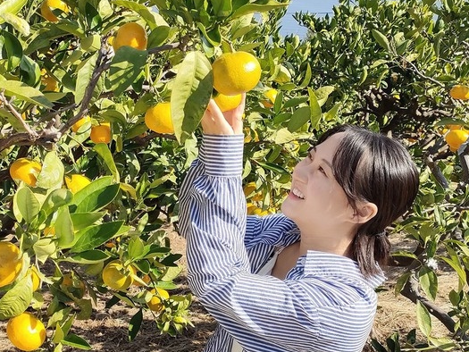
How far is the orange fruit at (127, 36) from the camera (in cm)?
97.6
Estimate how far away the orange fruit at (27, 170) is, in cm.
118.2
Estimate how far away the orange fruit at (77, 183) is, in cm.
122.9
